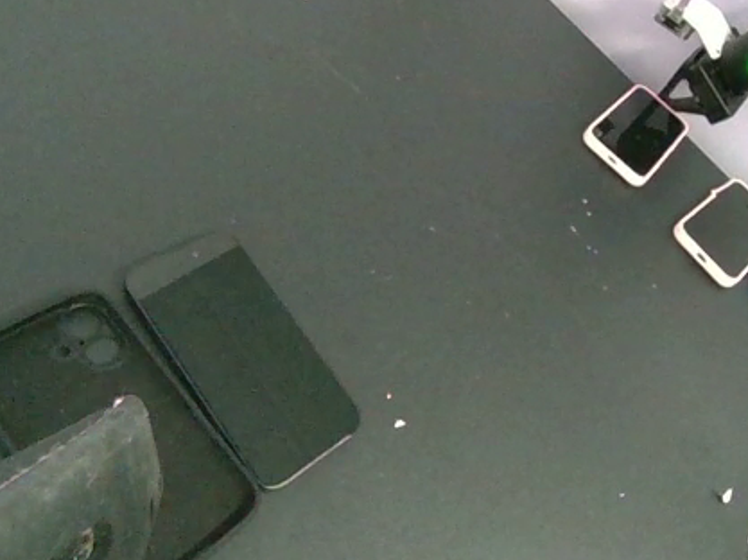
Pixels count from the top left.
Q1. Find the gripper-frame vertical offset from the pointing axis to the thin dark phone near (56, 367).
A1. Down: 15.1 cm

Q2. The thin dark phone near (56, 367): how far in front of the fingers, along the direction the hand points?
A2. 20.4 cm

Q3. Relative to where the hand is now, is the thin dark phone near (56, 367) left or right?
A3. Left

